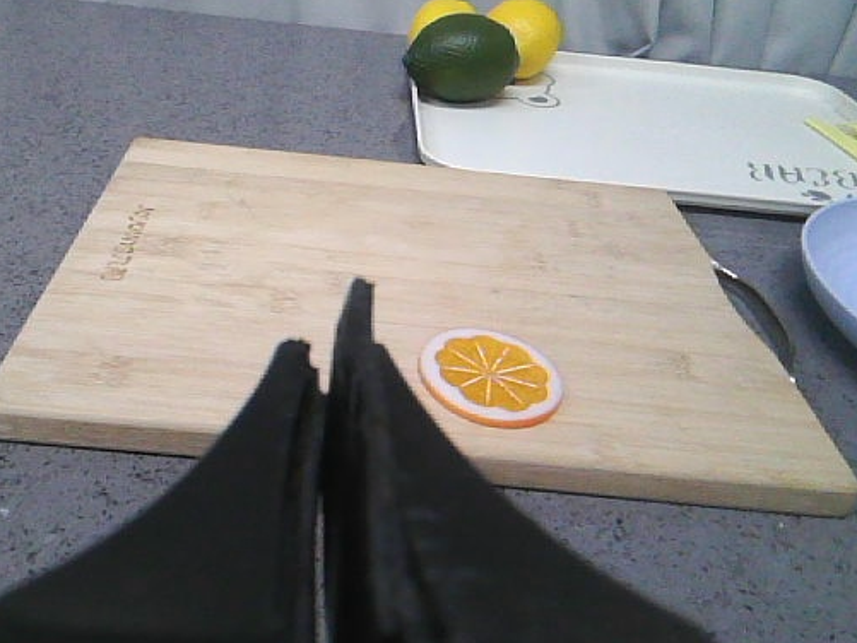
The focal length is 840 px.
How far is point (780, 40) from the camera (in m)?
0.807
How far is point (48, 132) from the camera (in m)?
0.551
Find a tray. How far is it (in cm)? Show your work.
Location: (717, 137)
Endpoints: (413, 105), (838, 149)
Size in the image = sqrt((838 - 413)**2 + (149 - 105)**2) = 427 px
Actual size ~ 32.5 cm
Distance from the camera = focal length * actual size / size in the image = 840 * 32.5 / 427 = 63.9 cm
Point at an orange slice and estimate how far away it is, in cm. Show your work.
Location: (484, 373)
Endpoints: (420, 355), (560, 401)
Size in the image = sqrt((560 - 420)**2 + (401 - 355)**2) = 147 px
Actual size ~ 5.8 cm
Distance from the camera = focal length * actual size / size in the image = 840 * 5.8 / 147 = 33.1 cm
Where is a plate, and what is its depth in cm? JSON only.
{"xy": [845, 231], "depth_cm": 49.3}
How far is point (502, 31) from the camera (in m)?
0.631
